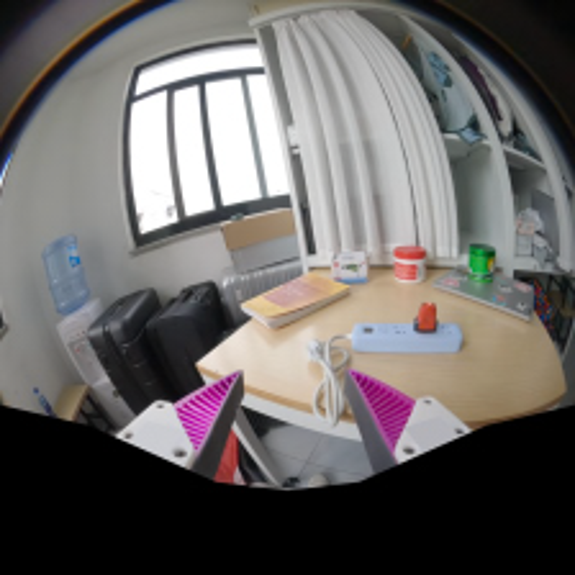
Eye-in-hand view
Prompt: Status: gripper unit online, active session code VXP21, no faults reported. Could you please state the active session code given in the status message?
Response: The active session code is VXP21.

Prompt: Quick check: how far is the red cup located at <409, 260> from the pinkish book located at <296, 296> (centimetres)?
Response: 31.4

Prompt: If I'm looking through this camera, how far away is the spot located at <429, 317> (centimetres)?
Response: 27.5

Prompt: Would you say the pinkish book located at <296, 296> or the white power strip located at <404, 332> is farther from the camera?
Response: pinkish book

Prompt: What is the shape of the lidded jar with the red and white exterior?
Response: Cylindrical

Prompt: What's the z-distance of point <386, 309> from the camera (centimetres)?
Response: 45.3

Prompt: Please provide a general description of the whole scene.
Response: The photograph shows a room with a wooden-topped table holding several everyday items, viewed through a wide-angle lens with two gripper fingers in the foreground. Suitcases and a water dispenser stand to the left near a dark-framed window. A white curtain and open shelving are visible behind the table.

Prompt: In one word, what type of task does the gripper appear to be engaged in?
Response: Manipulation

